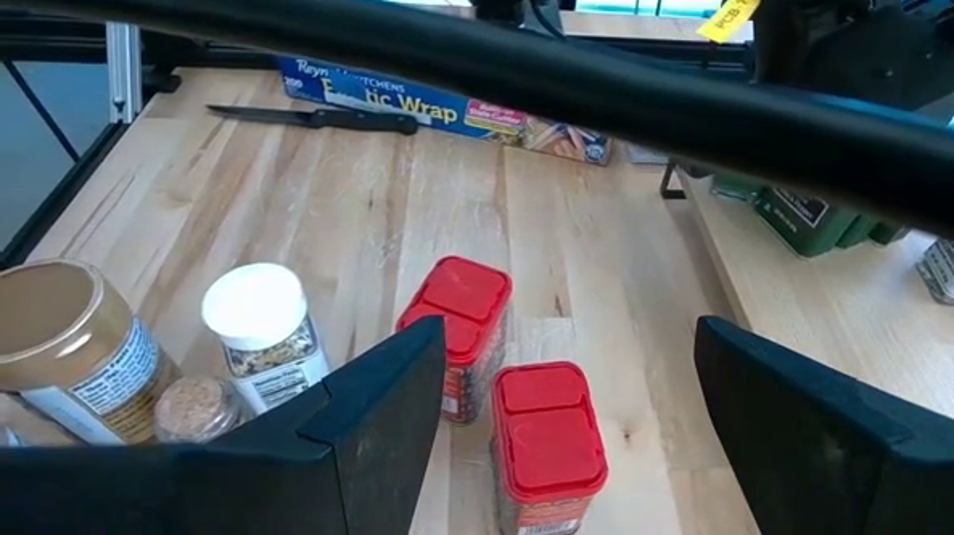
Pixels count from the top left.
If paper is unrolled rightward across the image from beyond both, which of the white-lidded jar seen at (254, 301) or the tan-lidded jar seen at (87, 367) vanishes under it second?
=> The white-lidded jar.
To line the tan-lidded jar seen at (87, 367) up horizontally with the white-lidded jar seen at (254, 301) in the image, which way should it not slide, right or left?
=> Left.
